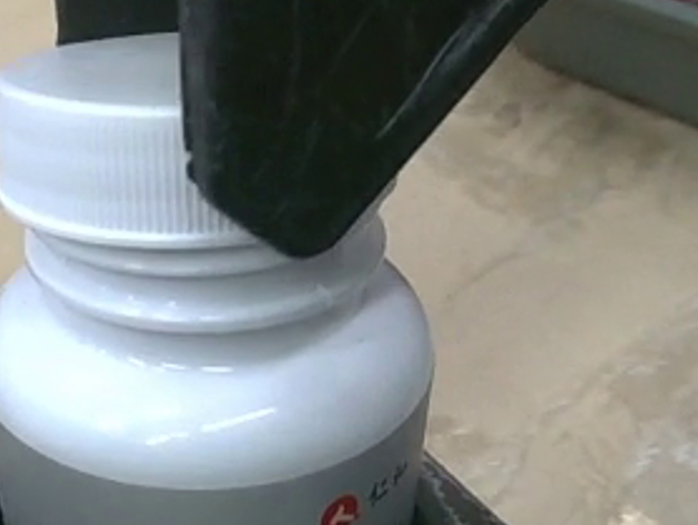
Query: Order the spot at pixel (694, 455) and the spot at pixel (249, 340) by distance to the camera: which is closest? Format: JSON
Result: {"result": "spot at pixel (249, 340)"}
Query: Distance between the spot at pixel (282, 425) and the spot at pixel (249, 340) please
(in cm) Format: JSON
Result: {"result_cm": 0.8}
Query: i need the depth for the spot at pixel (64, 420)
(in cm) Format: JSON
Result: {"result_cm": 9.0}
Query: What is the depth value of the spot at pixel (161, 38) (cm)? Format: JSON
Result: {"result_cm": 10.8}
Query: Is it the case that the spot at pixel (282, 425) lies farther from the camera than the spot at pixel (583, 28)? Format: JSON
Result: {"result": false}
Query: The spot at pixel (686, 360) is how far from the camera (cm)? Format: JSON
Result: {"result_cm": 32.8}
